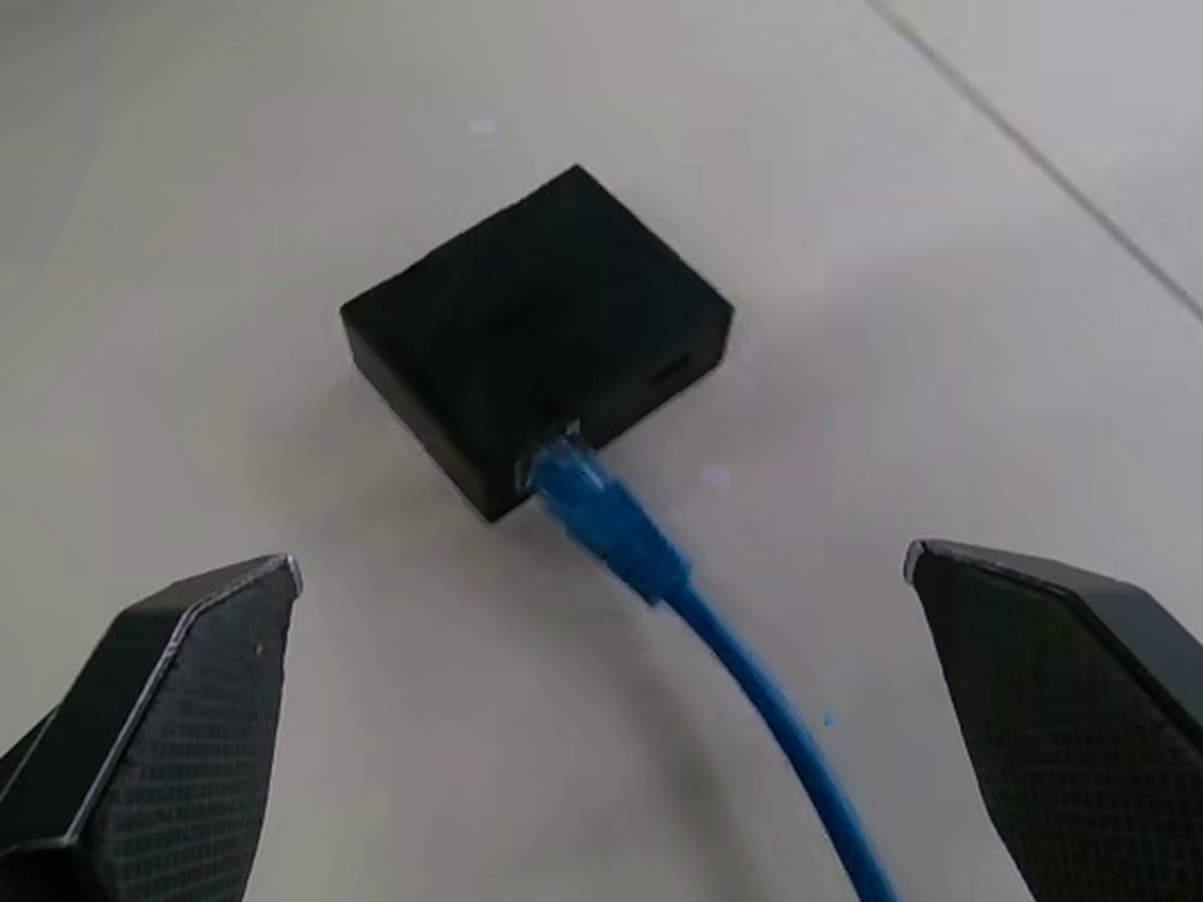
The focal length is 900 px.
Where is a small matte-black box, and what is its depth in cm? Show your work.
Location: (551, 322)
Opposite edges: (407, 421), (662, 245)
Span in pixels = √((662 − 407)² + (421 − 245)²) = 310 px
Physical span ≈ 6.2 cm
Depth = focal length × physical span / span in pixels = 900 × 6.2 / 310 = 18.0 cm
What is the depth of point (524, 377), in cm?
16.8
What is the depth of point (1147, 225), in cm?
20.0
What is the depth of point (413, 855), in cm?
15.4
